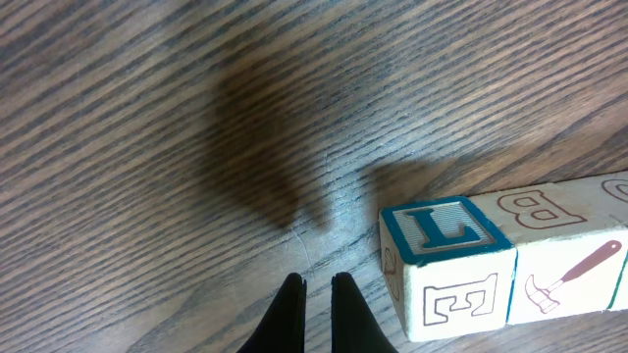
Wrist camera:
Input: How far is the surface at (245,318) from me, looking through this camera?
Output: About 12.6cm
Input: For this image, determine the depth of the surface at (543,254).
Output: About 8.2cm
Input: Kindly provide the distance between the surface at (245,318) and the surface at (538,299).
Output: About 9.9cm
Input: Quick sanity check: the surface at (340,275) more than 5cm out from the camera? Return a boolean.
Output: True
Input: the camera and the surface at (395,138) less than 4cm apart? Return a boolean.
Output: False
